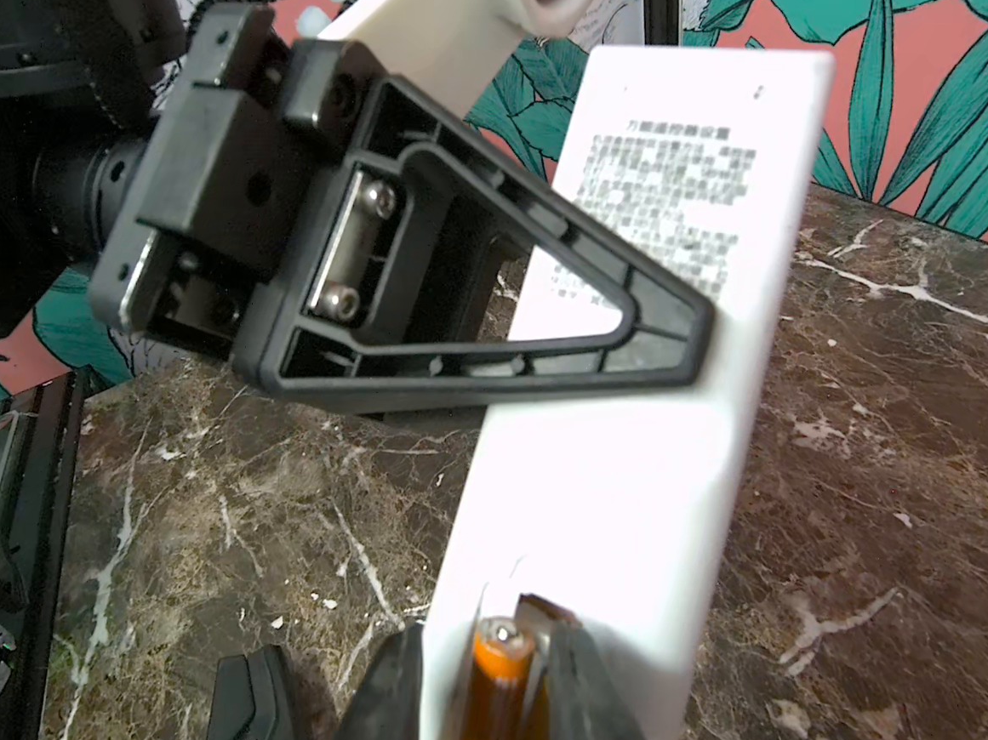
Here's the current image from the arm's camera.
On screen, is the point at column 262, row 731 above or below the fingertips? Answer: below
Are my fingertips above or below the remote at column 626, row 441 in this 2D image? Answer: below
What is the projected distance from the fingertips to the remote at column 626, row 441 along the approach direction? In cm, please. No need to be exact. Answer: approx. 2 cm
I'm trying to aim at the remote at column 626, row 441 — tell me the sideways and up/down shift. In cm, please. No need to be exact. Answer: right: 3 cm, then up: 2 cm
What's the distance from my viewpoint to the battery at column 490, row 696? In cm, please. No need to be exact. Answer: approx. 9 cm
